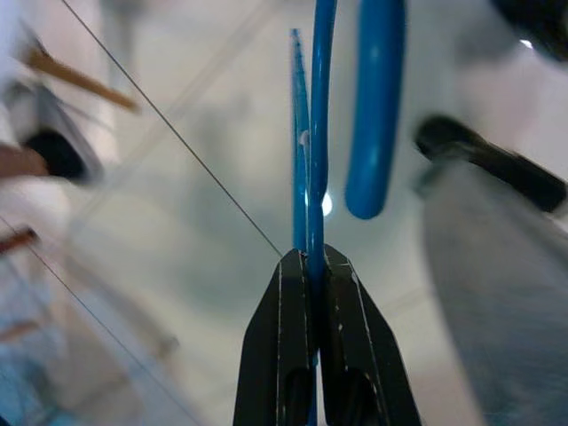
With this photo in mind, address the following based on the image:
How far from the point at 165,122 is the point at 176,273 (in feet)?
1.082

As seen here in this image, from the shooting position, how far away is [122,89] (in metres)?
0.680

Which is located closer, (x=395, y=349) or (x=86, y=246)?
(x=395, y=349)

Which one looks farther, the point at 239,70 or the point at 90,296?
the point at 90,296

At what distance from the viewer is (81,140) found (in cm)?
76.2

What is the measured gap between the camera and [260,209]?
70.5 cm

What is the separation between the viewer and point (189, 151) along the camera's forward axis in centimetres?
69.7

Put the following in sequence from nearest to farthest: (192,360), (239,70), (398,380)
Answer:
(398,380) → (239,70) → (192,360)

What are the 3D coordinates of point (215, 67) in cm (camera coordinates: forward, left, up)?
(63.8, 12.5, 25.7)

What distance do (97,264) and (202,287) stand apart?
0.269m

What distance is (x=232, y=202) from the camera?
71.7 centimetres

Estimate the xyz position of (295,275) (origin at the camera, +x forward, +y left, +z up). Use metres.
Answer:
(0.084, -0.002, -0.014)

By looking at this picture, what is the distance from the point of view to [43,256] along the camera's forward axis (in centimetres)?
90.3

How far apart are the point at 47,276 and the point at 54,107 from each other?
1.426ft

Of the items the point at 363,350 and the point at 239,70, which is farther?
the point at 239,70

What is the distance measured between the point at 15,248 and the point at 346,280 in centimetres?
107.5

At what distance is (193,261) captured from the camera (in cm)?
78.4

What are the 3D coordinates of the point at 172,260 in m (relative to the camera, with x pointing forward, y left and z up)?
(0.794, 0.248, -0.104)

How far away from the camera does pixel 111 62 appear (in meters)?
0.677

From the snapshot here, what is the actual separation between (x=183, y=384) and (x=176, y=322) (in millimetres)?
182

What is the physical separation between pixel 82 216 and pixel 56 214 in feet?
0.267

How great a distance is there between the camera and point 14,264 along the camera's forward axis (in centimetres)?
94.0

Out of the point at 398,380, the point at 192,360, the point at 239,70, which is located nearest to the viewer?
the point at 398,380
